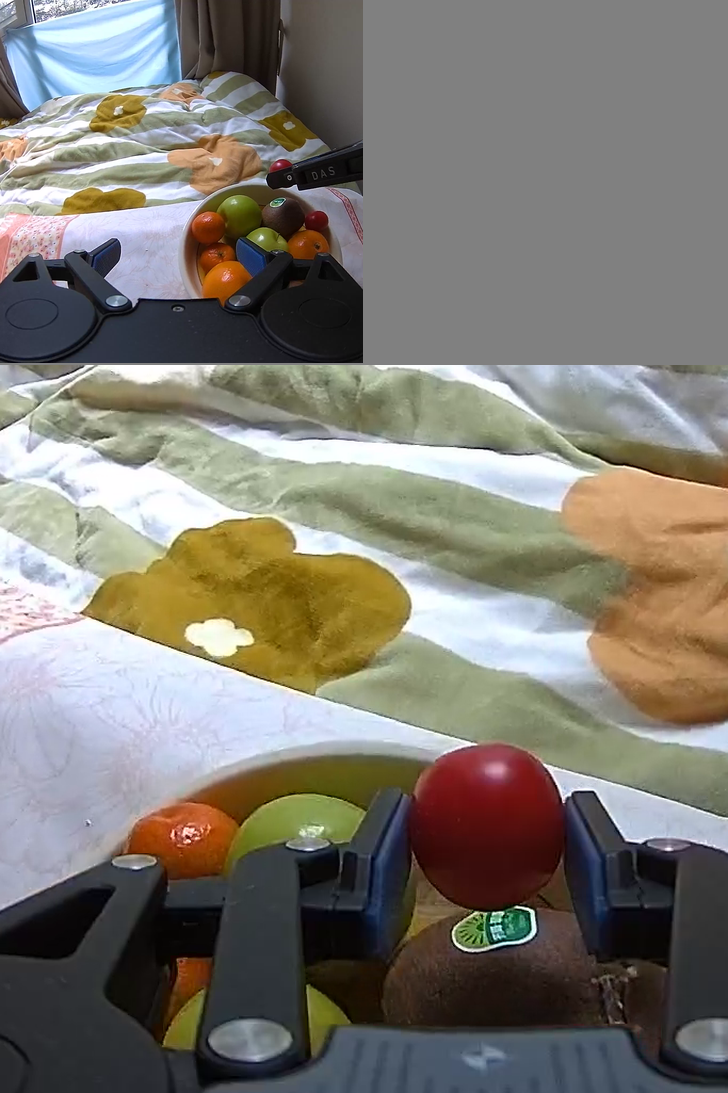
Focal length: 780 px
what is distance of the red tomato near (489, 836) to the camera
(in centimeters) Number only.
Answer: 13.3
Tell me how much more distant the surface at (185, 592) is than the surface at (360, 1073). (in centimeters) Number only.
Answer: 58.0
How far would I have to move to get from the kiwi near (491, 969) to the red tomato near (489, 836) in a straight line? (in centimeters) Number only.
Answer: 6.2
